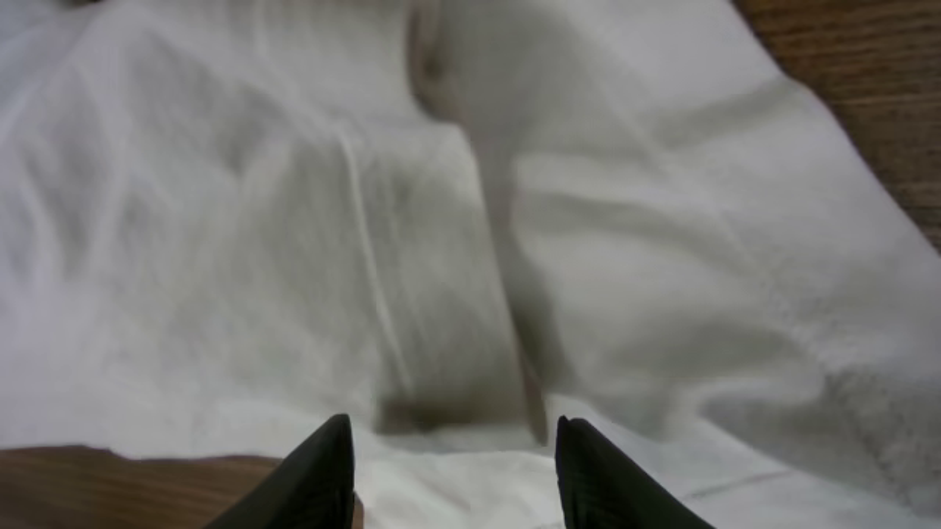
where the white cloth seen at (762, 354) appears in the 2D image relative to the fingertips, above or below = above
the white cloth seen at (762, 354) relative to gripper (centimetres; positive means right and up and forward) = (6, 1, 1)
